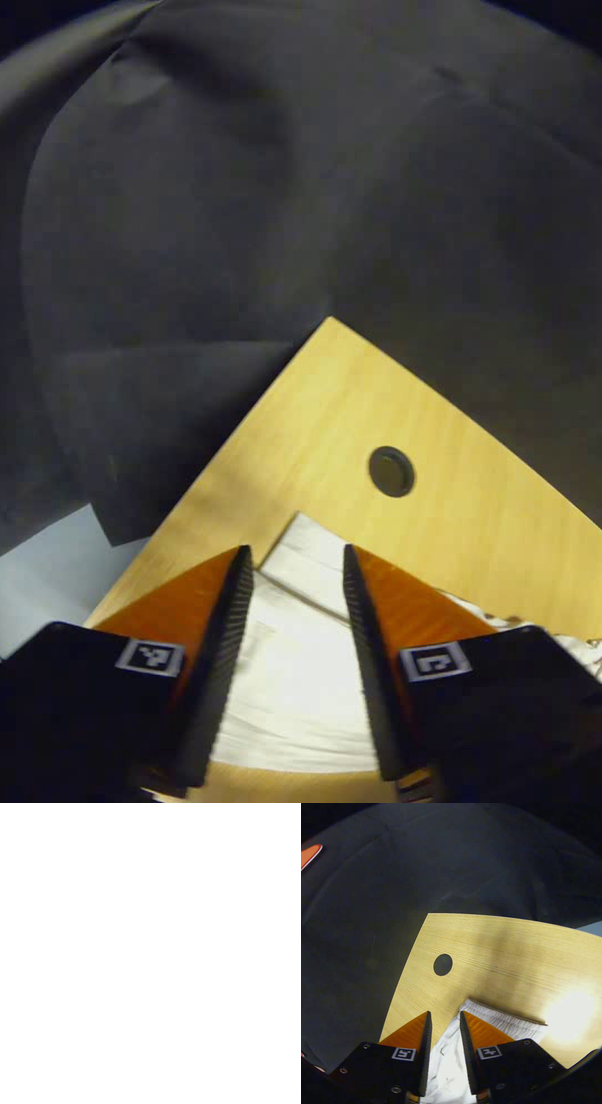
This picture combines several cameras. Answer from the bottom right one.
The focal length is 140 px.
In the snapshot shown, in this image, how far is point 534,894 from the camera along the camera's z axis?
1.590 feet

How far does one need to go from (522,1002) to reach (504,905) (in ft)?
1.523

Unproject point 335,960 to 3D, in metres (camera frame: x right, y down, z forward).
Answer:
(-0.241, 0.016, 0.201)

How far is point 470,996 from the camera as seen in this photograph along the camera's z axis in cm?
24.0

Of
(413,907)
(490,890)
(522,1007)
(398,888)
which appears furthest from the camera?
(490,890)

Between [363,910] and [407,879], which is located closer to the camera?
[363,910]

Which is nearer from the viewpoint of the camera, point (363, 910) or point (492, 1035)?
point (492, 1035)

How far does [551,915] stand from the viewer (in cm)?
63.8

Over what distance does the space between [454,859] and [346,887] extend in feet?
1.009

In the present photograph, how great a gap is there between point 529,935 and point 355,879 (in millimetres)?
377

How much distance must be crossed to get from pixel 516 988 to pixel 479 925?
174mm

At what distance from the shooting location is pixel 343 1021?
0.223 metres

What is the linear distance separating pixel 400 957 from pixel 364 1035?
32.8 cm

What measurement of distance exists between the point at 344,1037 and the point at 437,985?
0.350m

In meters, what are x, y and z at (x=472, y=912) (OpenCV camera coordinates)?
(0.081, -0.175, 0.489)

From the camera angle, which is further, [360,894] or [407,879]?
[407,879]

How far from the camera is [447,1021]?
241 mm

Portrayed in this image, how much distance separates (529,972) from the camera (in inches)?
7.81

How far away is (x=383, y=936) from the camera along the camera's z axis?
1.005 ft

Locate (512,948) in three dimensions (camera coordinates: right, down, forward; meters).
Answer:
(0.114, -0.011, 0.232)

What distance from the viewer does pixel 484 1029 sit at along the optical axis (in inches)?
3.92

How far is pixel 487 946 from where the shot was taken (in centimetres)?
26.4

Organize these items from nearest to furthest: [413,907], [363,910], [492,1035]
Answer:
[492,1035] < [363,910] < [413,907]
